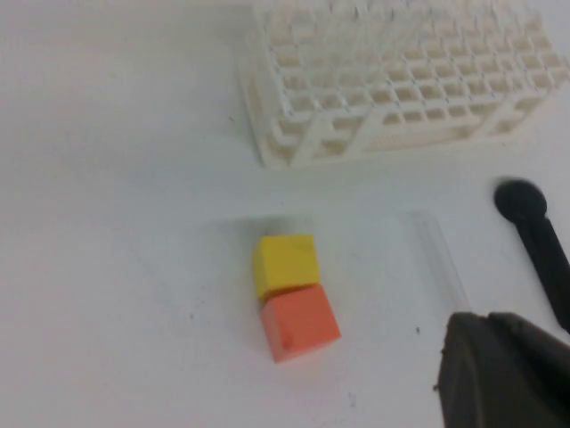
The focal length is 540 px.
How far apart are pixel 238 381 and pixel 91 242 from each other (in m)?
0.14

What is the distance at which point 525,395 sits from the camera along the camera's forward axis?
8.0 centimetres

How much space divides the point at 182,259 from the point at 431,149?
23.0 cm

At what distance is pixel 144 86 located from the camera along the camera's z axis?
0.45 metres

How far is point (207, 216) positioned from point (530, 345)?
311 mm

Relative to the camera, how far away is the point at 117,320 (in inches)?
13.47

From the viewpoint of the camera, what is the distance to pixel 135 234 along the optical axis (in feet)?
1.23

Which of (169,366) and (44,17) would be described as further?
(44,17)

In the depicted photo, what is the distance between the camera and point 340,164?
0.43 meters

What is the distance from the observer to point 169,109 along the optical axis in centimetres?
43.7

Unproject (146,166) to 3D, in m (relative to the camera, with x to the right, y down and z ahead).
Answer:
(-0.104, -0.038, 0.405)

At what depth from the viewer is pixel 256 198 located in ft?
1.33

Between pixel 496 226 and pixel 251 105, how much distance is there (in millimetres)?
215

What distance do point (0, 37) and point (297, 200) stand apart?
0.919 feet

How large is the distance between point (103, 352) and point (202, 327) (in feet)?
0.20

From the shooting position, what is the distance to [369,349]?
1.171 ft

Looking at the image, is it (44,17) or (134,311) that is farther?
(44,17)

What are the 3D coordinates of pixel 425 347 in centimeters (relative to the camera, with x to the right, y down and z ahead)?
(9.2, 8.6, 36.1)

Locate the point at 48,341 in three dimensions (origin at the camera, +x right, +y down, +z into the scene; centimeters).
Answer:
(-14.4, 7.5, 33.0)

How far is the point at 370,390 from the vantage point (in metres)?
0.34
